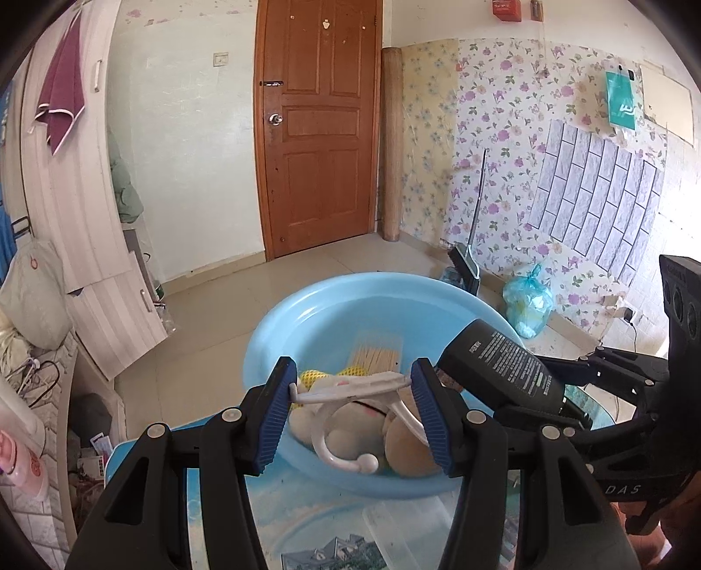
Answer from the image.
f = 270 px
3D distance between point (344, 418) and point (343, 84): 1.798 metres.
range to point (215, 215): 1.326 metres.
depth reading for point (510, 423): 0.116 metres.
camera proximity point (344, 418) vs point (274, 315): Point (344, 418).
point (343, 84) distance from lens: 1.306 metres.
measured depth of point (162, 209): 1.112 metres.
